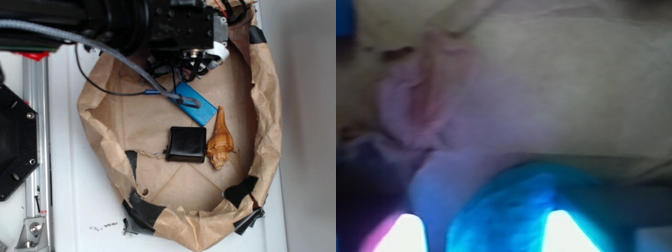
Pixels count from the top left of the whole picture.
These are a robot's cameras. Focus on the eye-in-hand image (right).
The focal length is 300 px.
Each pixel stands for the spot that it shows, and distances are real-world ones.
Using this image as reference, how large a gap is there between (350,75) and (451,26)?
17 mm

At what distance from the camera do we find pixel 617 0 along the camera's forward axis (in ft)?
0.154

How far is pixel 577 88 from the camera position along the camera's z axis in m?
0.049

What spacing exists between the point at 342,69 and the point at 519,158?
3.0cm

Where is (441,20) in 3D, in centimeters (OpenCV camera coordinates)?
(-0.9, -1.5, 4.2)

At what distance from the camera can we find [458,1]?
0.135 feet

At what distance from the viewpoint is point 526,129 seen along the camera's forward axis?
0.159 ft

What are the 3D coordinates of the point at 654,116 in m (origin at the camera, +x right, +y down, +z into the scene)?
(0.026, -0.002, 0.053)

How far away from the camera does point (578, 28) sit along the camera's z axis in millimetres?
47

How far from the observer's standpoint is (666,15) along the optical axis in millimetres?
49

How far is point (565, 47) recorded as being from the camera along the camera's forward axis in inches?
1.85

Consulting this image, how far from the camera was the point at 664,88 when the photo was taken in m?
0.052
